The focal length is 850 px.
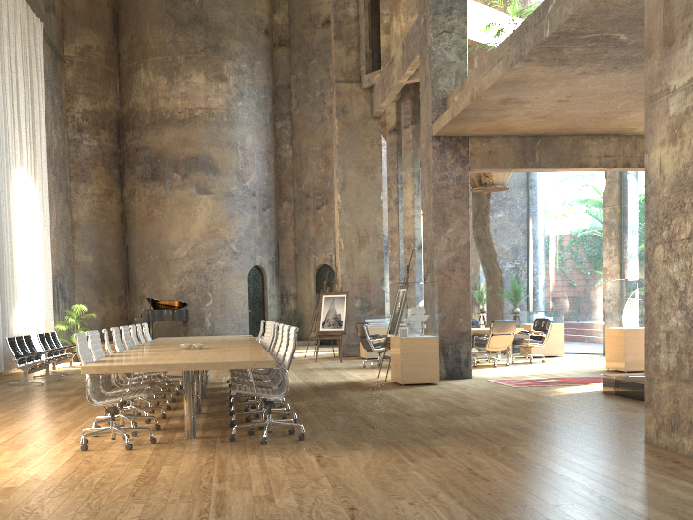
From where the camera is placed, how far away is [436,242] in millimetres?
13689

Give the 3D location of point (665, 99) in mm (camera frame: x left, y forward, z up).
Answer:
(-2471, 6895, 1227)

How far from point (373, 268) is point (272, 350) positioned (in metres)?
10.5

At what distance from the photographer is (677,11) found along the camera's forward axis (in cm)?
676

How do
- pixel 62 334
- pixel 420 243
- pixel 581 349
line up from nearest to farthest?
pixel 420 243, pixel 62 334, pixel 581 349

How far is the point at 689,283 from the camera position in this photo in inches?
254

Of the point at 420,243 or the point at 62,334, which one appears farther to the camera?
the point at 62,334

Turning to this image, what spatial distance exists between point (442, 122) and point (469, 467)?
7.86 m

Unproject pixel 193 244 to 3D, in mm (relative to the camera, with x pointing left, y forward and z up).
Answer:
(4750, 26432, 462)

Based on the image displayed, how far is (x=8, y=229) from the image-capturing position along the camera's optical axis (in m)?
17.7

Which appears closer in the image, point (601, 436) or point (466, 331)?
point (601, 436)

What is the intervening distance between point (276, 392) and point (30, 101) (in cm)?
1560

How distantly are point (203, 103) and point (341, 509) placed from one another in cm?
2315

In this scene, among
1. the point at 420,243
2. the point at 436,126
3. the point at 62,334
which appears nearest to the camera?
the point at 436,126

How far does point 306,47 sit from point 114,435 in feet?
73.8

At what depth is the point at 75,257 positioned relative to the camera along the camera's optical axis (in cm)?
2616

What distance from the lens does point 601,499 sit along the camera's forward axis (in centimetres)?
502

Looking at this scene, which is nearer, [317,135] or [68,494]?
[68,494]

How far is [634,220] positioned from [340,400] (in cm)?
2249

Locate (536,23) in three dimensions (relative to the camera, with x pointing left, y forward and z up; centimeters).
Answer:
(-211, 994, 259)

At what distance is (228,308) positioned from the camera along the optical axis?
87.1 feet

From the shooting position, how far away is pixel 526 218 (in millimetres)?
20653

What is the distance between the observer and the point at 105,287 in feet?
87.9
